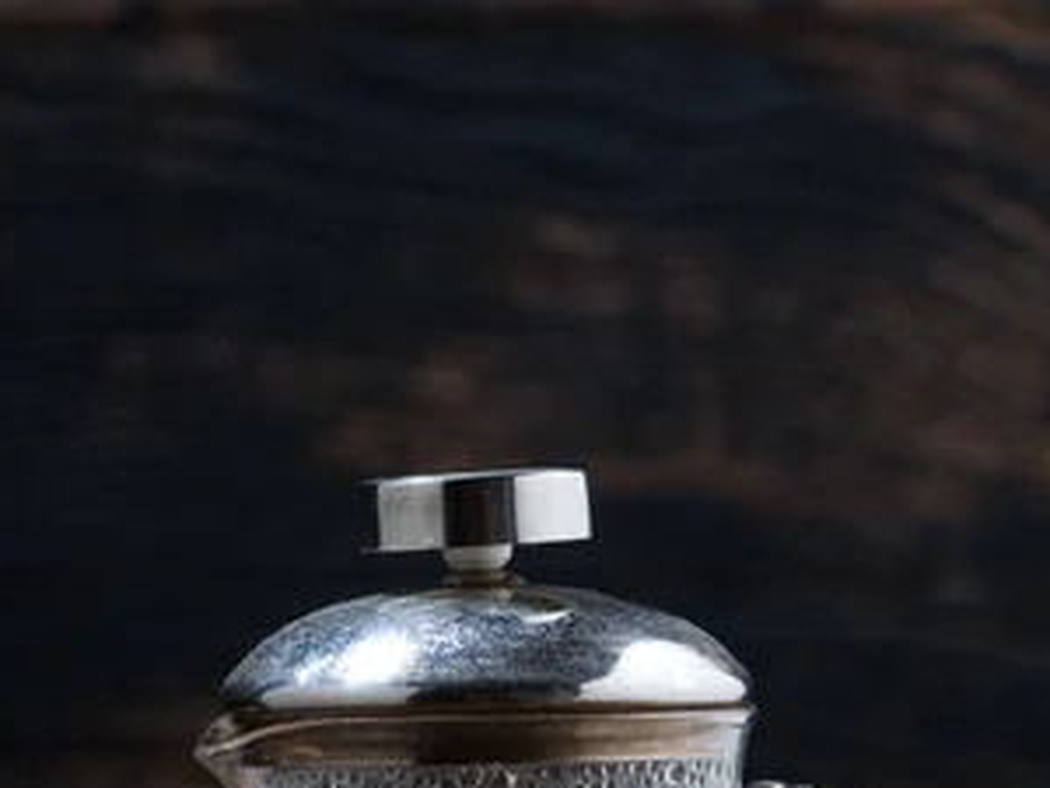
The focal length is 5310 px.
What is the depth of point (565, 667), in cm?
70.2
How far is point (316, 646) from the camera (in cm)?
71.3
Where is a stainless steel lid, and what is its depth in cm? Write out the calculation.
Location: (484, 621)
Edge pixels: (260, 642), (736, 663)
Span in pixels = sqrt((736 - 260)^2 + (663 - 642)^2) = 476 px
True span: about 6.4 cm
Distance = focal length * true span / span in pixels = 5310 * 6.4 / 476 = 71.4 cm
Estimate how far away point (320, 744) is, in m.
0.714
